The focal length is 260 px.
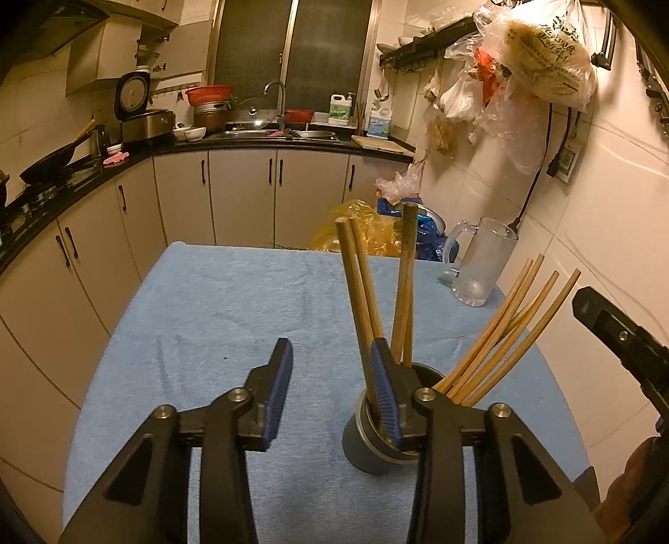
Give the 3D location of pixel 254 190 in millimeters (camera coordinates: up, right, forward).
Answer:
(472, -414, 1269)

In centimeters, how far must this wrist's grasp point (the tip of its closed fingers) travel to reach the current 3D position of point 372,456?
12.0

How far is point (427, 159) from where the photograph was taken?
3.509 ft

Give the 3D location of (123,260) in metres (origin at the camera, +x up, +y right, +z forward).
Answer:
(0.090, -1.004, 0.931)

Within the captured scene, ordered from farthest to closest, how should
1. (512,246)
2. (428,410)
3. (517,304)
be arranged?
(512,246)
(517,304)
(428,410)

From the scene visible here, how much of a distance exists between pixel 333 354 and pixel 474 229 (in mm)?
312

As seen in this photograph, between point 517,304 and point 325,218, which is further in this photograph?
point 325,218

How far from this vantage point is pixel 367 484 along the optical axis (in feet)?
0.623

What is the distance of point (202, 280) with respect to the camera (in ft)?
1.246

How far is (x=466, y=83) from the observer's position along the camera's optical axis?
59.0 centimetres

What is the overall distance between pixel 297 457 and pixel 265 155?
1.277 metres

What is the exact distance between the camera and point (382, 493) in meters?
0.182

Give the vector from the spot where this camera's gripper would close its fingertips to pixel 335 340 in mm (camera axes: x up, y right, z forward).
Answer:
(-46, 3, 203)

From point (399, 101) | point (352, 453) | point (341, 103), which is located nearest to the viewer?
point (352, 453)

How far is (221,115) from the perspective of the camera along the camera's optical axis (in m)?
1.273

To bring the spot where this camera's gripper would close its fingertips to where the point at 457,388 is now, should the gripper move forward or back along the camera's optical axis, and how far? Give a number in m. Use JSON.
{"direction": "forward", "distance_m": 0.038}

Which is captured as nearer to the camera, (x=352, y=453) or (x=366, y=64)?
(x=352, y=453)

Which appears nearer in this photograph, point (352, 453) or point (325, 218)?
point (352, 453)

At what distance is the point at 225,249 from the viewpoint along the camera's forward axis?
1.494 ft

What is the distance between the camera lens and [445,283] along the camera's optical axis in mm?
473

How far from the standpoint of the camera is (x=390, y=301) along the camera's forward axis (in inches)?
16.10

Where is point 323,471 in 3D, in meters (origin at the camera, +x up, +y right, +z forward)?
(-0.186, -0.009, 0.198)

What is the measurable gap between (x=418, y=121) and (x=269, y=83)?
105.4cm

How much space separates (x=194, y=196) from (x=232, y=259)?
1088mm

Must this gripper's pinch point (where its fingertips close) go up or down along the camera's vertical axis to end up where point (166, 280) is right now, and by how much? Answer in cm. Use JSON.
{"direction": "up", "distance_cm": 3.1}

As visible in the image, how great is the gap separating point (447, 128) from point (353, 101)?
3.370ft

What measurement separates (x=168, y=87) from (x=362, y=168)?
60.57 inches
